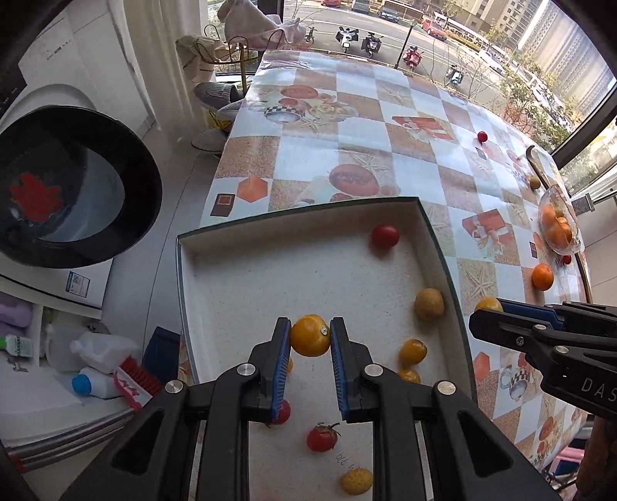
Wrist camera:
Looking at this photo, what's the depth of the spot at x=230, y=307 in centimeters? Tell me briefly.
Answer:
Approximately 18.1 cm.
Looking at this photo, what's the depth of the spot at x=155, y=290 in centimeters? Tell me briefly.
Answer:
Approximately 69.2 cm.
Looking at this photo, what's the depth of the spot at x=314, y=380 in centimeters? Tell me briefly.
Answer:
Approximately 16.9 cm.
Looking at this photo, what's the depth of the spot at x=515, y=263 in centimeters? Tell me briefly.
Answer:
Approximately 23.2 cm.
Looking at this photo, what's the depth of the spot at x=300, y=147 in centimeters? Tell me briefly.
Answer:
Approximately 24.2 cm.
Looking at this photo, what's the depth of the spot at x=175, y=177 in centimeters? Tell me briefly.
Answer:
Approximately 83.7 cm.
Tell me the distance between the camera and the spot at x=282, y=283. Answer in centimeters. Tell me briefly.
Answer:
19.1 cm or so.
